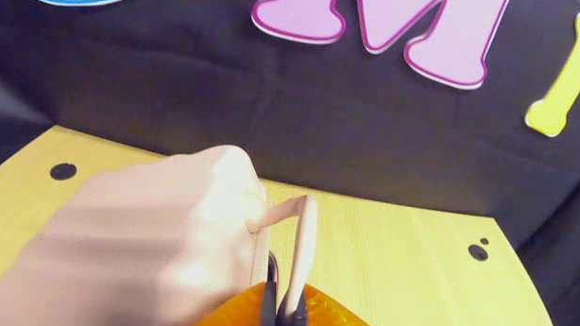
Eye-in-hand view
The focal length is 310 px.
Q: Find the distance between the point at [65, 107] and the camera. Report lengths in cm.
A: 47.2cm
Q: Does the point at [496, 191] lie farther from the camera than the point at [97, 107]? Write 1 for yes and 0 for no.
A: 1
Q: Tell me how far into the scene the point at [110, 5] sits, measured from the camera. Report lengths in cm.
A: 32.1cm
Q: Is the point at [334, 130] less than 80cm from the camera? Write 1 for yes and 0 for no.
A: 1
